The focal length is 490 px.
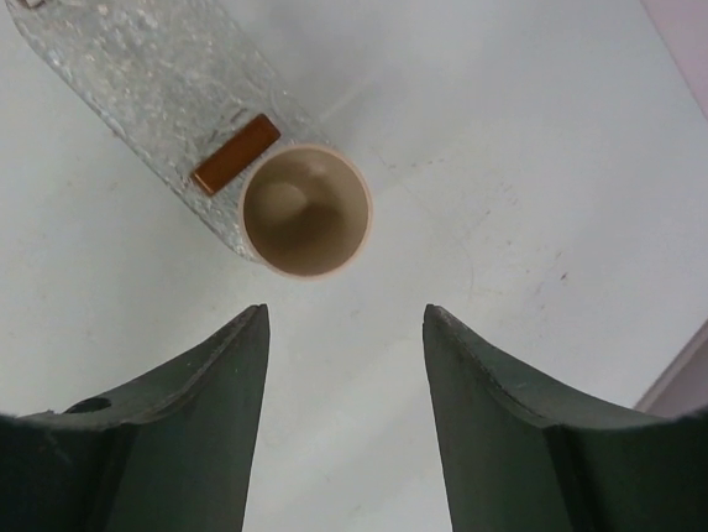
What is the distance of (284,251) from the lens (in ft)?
1.173

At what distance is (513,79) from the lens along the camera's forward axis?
0.426 metres

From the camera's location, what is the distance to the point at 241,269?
0.373 metres

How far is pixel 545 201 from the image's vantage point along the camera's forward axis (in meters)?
0.448

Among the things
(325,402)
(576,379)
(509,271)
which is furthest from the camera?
(576,379)

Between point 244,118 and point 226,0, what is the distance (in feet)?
0.283

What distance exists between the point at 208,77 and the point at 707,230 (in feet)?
1.693

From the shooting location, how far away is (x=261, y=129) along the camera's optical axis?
291 millimetres

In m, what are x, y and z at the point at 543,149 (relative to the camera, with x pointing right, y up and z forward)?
(0.173, 0.107, 0.441)

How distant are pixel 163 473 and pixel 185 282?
314 mm

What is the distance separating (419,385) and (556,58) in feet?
1.050

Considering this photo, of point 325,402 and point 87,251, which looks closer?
point 87,251

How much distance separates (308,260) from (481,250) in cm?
18.3

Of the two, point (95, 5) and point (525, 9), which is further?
point (525, 9)

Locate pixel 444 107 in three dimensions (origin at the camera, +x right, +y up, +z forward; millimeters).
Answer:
(77, 135, 409)

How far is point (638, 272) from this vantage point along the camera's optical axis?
488 millimetres

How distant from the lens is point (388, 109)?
39.5cm

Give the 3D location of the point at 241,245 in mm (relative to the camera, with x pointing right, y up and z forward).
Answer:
(-87, 16, 371)

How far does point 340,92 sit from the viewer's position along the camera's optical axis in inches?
15.05

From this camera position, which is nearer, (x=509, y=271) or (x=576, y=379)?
(x=509, y=271)

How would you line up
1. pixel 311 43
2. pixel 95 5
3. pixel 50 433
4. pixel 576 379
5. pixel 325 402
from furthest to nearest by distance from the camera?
1. pixel 576 379
2. pixel 325 402
3. pixel 311 43
4. pixel 95 5
5. pixel 50 433

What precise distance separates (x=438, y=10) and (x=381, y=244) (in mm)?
201

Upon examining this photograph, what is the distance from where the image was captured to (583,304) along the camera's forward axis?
47.2 cm
